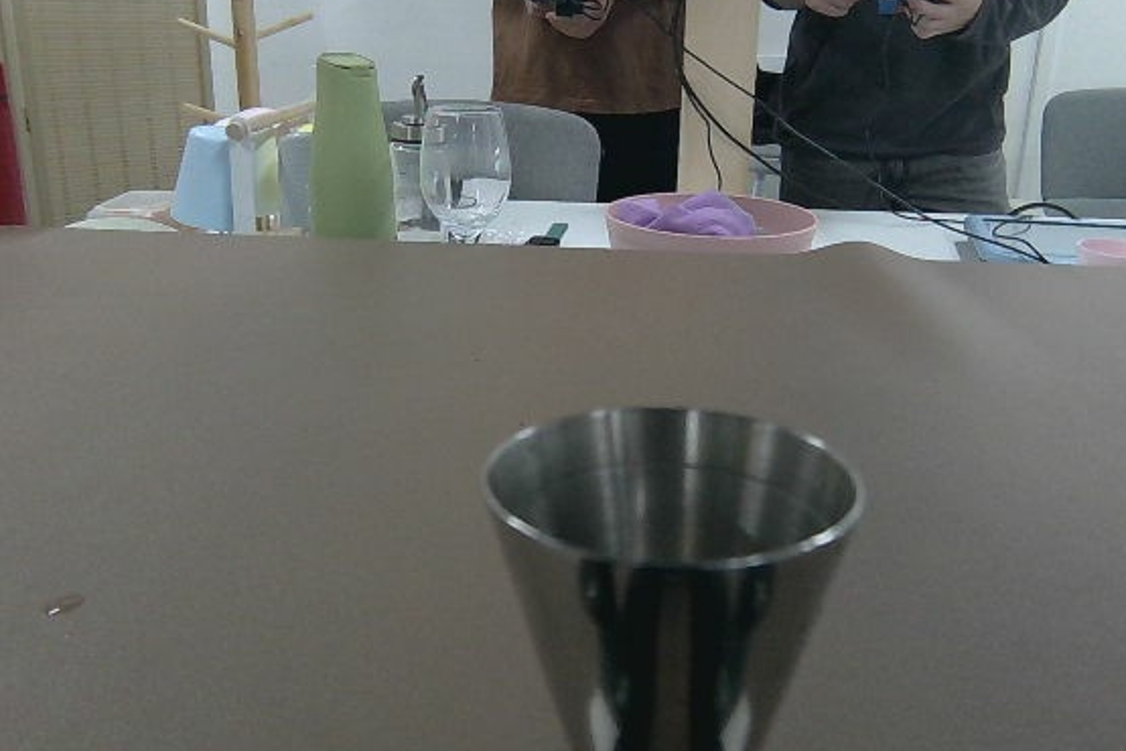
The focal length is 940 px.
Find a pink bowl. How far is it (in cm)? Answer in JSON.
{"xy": [784, 216], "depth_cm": 91.9}
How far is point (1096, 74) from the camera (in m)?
2.494
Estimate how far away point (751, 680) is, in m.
0.136
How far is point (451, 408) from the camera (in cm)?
42.5
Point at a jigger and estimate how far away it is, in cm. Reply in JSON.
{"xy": [672, 538], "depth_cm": 16.9}
